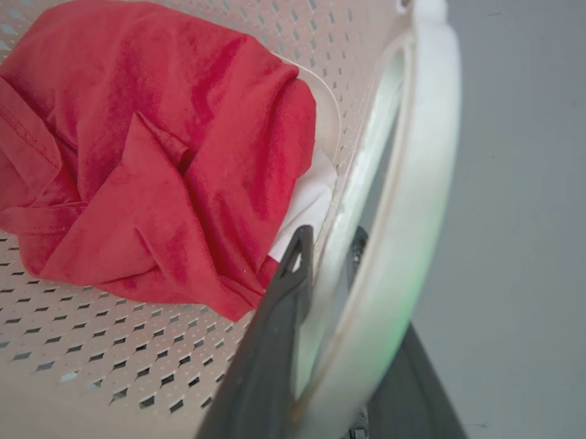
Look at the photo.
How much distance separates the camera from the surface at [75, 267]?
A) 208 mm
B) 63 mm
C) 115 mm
A
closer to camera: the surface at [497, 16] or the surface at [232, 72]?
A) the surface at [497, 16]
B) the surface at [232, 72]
B
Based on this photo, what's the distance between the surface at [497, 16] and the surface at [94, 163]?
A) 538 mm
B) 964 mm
A
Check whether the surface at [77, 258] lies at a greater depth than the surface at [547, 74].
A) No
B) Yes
A
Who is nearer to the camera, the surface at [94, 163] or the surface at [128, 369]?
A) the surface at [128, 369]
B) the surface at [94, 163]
A
